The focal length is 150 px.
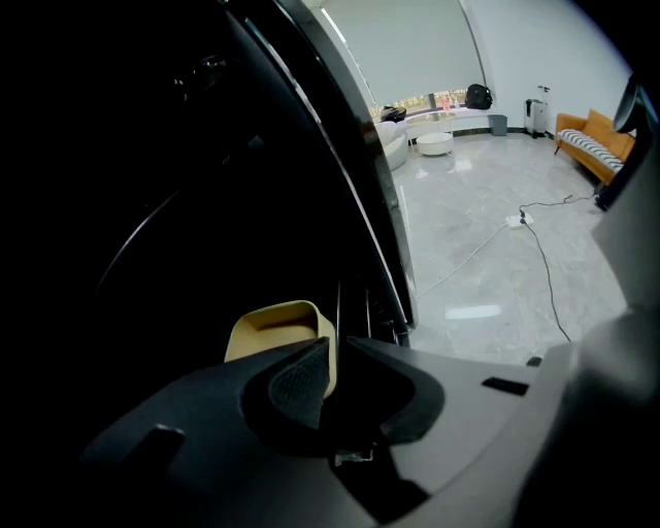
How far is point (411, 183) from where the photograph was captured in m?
1.393

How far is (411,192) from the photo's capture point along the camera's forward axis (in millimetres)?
1313

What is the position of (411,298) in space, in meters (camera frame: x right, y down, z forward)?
(0.241, 0.107, 0.434)

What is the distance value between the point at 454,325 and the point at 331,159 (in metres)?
0.876

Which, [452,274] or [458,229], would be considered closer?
[452,274]

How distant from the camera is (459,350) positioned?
55.0 cm

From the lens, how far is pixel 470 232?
0.823m

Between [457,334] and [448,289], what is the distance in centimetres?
24.9

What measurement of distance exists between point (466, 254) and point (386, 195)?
0.946 m

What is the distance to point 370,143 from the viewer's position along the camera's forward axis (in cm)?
14.7

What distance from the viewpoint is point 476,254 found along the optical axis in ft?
2.412

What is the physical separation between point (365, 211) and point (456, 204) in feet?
4.229

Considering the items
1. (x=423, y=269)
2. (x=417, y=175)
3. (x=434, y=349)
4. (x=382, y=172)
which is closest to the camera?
(x=382, y=172)

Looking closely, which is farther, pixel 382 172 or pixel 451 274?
pixel 451 274

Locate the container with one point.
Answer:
(269,328)

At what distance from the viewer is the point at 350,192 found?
170mm

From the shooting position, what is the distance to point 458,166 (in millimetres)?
1207

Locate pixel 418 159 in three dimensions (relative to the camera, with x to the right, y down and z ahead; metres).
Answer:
(1.090, -1.316, 1.606)
